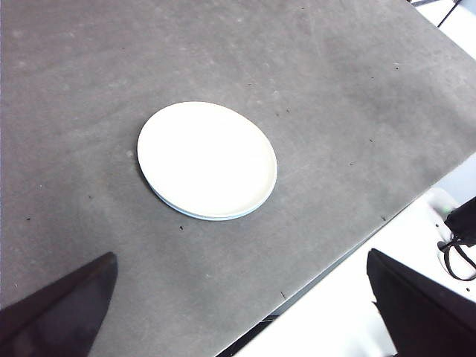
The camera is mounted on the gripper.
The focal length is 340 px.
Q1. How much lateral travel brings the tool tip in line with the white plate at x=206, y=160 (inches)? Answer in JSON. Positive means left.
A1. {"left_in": 2.2}

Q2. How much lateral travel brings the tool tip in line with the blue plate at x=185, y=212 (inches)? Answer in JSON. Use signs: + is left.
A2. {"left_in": 3.1}

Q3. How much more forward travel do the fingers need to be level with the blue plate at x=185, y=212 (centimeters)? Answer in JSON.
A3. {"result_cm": 30.5}

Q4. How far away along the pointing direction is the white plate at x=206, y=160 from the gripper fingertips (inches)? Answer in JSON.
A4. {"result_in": 14.9}

